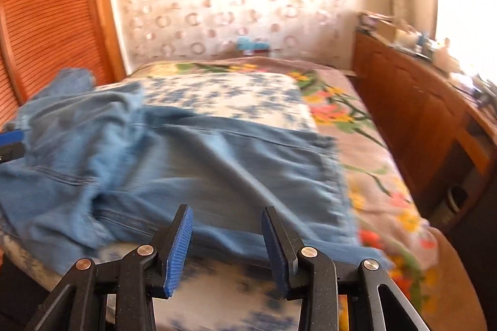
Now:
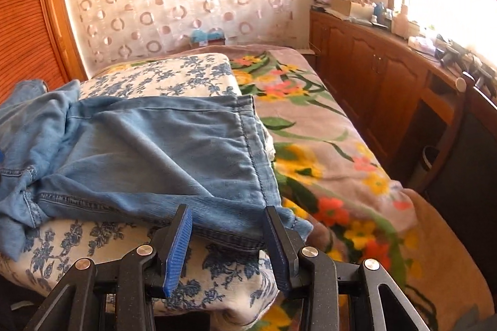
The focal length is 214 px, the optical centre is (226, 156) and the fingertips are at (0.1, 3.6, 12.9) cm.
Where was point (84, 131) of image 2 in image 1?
[153, 143]
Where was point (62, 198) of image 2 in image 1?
[140, 223]
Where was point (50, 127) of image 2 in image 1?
[113, 133]
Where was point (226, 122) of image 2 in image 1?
[314, 163]
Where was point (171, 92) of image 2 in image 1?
[247, 114]
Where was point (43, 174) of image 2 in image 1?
[107, 188]
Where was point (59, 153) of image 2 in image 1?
[122, 164]
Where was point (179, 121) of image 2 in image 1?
[267, 154]
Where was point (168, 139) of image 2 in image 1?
[257, 172]
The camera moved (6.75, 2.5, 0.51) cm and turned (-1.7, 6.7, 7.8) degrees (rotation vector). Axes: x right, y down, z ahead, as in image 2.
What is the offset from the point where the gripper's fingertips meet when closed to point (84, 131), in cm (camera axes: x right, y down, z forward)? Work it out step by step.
Same point in image 1: (153, 143)
Lens distortion: too large to triangulate
Depth by eye ≈ 24.0 cm
Right of the camera ≈ -19.1 cm
Down from the camera ≈ -3.4 cm
From the fingertips = (right, down, depth) − fingertips = (-19.1, -3.4, 24.0) − (0.1, 3.6, 12.9) = (-19.2, -7.0, 11.1) cm
Is that point where the fingertips would close? no
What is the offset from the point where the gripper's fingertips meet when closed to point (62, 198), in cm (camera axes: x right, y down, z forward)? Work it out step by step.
Same point in image 1: (140, 223)
Lens distortion: too large to triangulate
Depth by eye ≈ 15.7 cm
Right of the camera ≈ -15.6 cm
Down from the camera ≈ 4.0 cm
From the fingertips = (right, down, depth) − fingertips = (-15.6, 4.0, 15.7) − (0.1, 3.6, 12.9) = (-15.7, 0.4, 2.8) cm
Is that point where the fingertips would close? no
